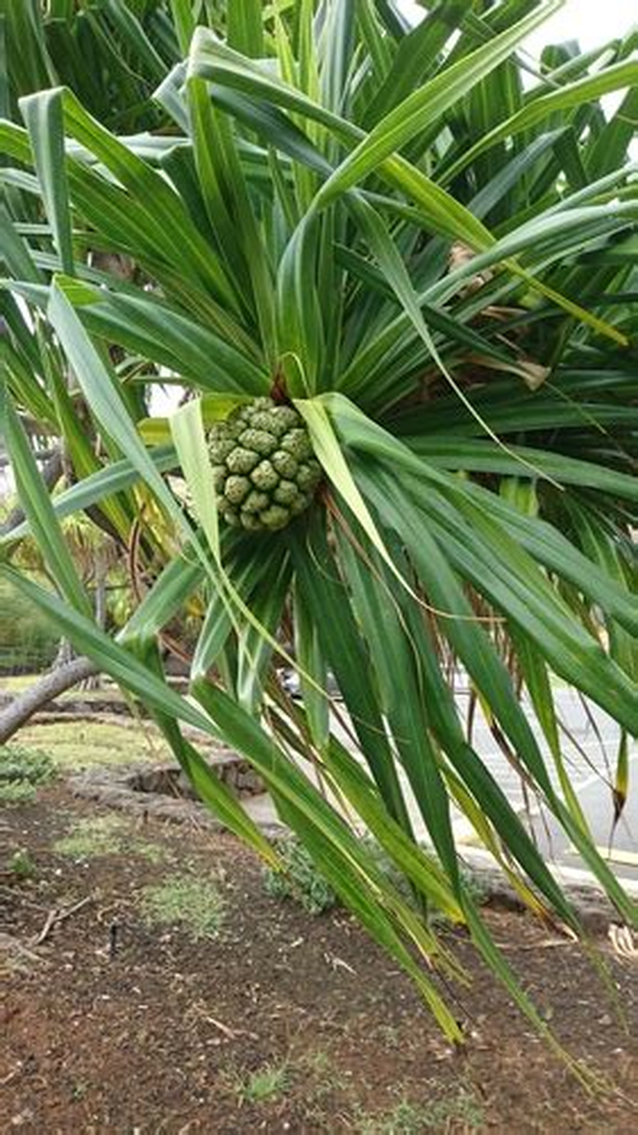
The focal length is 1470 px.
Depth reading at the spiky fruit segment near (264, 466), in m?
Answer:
I'd say 2.11 meters.
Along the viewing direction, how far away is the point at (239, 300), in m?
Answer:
Depth: 2.19 meters.
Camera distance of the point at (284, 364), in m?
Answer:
2.15 meters or so.
